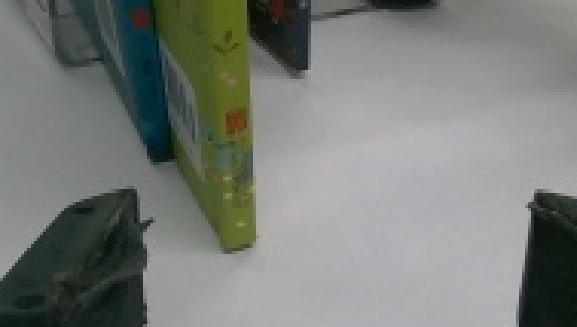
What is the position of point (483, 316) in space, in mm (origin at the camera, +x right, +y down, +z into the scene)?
(66, 52, 224)

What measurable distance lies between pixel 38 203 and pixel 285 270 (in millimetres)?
98

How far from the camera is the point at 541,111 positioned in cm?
33.8

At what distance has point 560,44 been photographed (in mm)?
403

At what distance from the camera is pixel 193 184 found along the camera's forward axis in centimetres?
25.3

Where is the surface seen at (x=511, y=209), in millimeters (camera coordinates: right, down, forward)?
(91, 19, 273)

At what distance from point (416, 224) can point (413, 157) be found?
46 millimetres

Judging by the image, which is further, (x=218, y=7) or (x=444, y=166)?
(x=444, y=166)

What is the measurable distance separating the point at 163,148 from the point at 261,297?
8.3 centimetres

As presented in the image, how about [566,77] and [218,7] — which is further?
[566,77]

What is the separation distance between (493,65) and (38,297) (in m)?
0.343

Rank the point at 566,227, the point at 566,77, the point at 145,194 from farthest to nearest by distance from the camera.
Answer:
the point at 566,77, the point at 145,194, the point at 566,227

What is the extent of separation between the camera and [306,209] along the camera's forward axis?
0.263m

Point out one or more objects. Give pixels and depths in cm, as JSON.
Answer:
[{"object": "green-edged book", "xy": [212, 62], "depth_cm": 18.6}]

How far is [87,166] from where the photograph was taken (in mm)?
271

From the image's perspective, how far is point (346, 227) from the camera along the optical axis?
256mm

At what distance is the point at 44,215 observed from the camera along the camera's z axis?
243 millimetres

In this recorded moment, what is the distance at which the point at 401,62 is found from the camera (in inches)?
14.63
